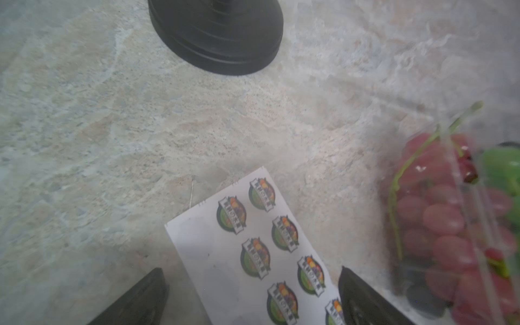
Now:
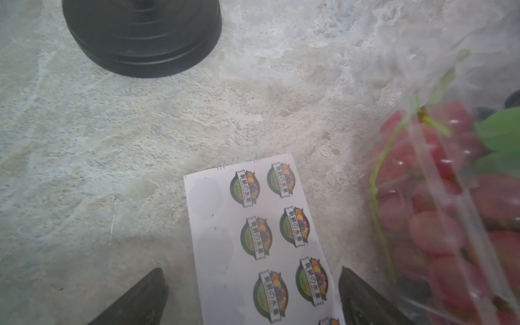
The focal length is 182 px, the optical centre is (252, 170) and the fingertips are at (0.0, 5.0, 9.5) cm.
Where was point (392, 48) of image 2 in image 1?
[407, 89]
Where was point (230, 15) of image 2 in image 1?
[286, 33]
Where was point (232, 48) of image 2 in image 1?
[288, 63]
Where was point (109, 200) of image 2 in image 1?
[187, 179]
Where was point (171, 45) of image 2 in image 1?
[244, 50]
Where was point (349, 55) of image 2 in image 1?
[377, 89]
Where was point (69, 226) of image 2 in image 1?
[150, 199]
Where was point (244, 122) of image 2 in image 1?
[299, 130]
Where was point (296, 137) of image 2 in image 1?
[339, 149]
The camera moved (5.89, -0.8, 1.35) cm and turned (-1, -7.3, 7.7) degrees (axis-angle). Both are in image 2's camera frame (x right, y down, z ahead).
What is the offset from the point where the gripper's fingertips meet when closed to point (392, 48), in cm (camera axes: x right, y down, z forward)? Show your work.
Match in image 1: (407, 89)
Lens distortion: small
With the camera's turn undone = (407, 89) rotated by (1, 7.3, -7.7) degrees = (439, 50)
Parallax in x = 439 - 392 = 47 px
Pixels from centre = 439 - 252 = 187 px
Depth = (focal length × move right - pixels from centre × move ahead) / parallax = (182 × 5.89 - 187 × 1.35) / 47 = (1071.98 - 252.45) / 47 = 819.53 / 47 = 17.4 cm
Right of the camera ≈ 13.4 cm
Down from the camera ≈ -11.0 cm
From the fingertips = (right, down, depth) - fingertips = (13.4, -11.0, 17.4) - (0.0, 5.0, 9.5) = (13.4, -16.0, 7.9) cm
Would closing now pinch that exact spot? no
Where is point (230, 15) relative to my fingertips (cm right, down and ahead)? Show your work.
Match in image 1: (286, 33)
Lens distortion: small
With the camera's turn undone = (286, 33) rotated by (1, 7.3, -7.7) degrees = (291, 19)
Parallax in x = 291 - 230 = 61 px
Pixels from centre = 291 - 252 = 39 px
Depth = (focal length × move right - pixels from centre × move ahead) / parallax = (182 × 5.89 - 39 × 1.35) / 61 = (1071.98 - 52.65) / 61 = 1019.33 / 61 = 16.7 cm
Right of the camera ≈ -2.0 cm
Down from the camera ≈ -13.4 cm
From the fingertips = (right, down, depth) - fingertips = (-2.0, -13.4, 16.7) - (0.0, 5.0, 9.5) = (-2.0, -18.4, 7.2) cm
Would closing now pinch that exact spot? no
